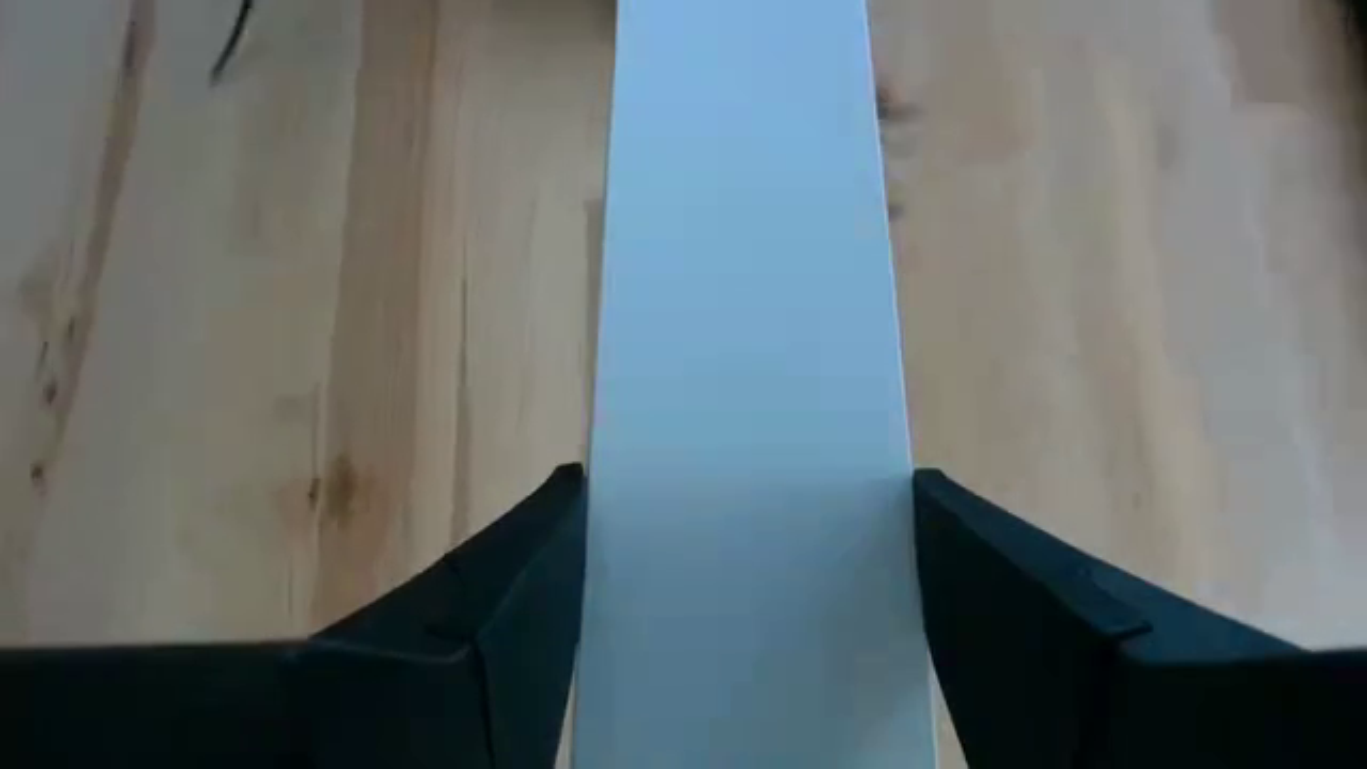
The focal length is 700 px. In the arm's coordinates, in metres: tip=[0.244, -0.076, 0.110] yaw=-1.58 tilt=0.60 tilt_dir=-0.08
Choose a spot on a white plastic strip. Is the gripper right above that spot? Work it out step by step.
White plastic strip: pixel (752, 652)
Where the gripper would land: (750, 505)
Error right in the image ≈ -0.002 m
Error up in the image ≈ -0.020 m
Image right, in the arm's axes = (cos(yaw), sin(yaw)) = (cos(-1.58), sin(-1.58)) = (-0.009, -1.000)
Image up, in the arm's axes = (-sin(yaw), cos(yaw)) = (1.000, -0.009)
Move = error right × image right + error up × image up = -0.002 × (-0.009, -1.000) + (-0.020) × (1.000, -0.009) = (-0.020, 0.002) m
Target = tip + move = (0.244, -0.076) + (-0.020, 0.002) = (0.224, -0.074) m
Length of the move = √((-0.020)² + 0.002²) = 0.02010 m
Lined up (within 0.02 m)? 0.02010 ≥ 0.02, so no
